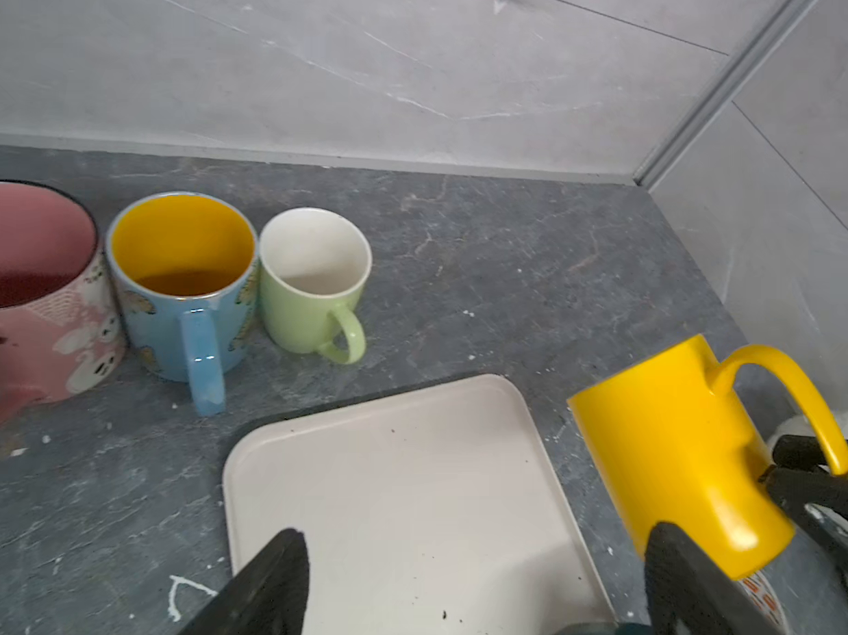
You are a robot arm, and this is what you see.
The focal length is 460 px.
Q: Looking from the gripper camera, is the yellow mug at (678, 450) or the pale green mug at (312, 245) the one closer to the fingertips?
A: the yellow mug
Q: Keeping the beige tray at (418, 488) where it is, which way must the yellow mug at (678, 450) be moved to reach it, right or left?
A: left
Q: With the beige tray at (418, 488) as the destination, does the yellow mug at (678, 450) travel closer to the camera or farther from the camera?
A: farther
